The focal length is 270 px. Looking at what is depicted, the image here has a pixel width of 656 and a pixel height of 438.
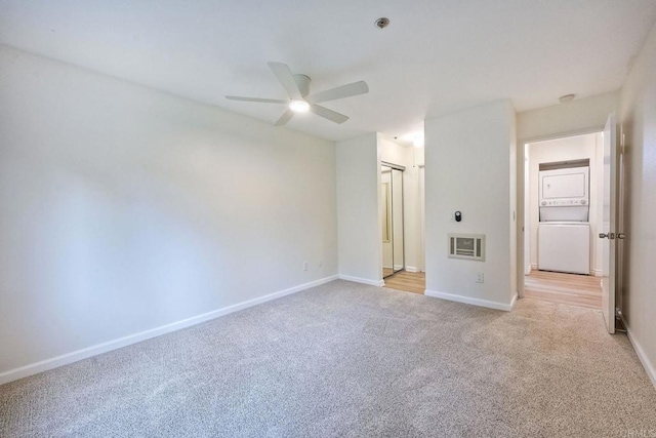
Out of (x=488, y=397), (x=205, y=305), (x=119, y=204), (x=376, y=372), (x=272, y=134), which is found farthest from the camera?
(x=272, y=134)

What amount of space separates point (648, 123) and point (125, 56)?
4.06 metres

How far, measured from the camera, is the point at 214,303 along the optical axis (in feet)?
10.6

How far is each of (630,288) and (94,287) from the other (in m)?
4.85

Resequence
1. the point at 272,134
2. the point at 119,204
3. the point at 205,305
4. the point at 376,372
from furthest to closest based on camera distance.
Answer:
the point at 272,134
the point at 205,305
the point at 119,204
the point at 376,372

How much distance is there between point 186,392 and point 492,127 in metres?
3.94

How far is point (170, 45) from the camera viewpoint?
80.9 inches

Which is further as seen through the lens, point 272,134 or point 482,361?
point 272,134

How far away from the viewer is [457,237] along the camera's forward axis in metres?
3.58

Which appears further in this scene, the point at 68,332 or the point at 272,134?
the point at 272,134

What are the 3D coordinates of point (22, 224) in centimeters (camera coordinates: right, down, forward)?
(-234, 4, 209)

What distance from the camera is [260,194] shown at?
3.72m

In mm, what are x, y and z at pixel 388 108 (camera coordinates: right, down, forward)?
(745, -1352, 3326)

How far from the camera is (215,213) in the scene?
3246 millimetres

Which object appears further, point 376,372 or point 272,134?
point 272,134

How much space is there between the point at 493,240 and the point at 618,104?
194 centimetres

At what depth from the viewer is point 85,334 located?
2363 mm

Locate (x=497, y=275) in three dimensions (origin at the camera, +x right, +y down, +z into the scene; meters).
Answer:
(2.04, 0.68, 3.27)

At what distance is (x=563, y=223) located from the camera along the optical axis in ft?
16.5

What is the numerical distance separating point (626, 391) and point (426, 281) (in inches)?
85.5

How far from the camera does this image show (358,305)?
11.6 feet

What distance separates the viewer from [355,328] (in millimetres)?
2826

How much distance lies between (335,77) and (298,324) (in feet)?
8.32
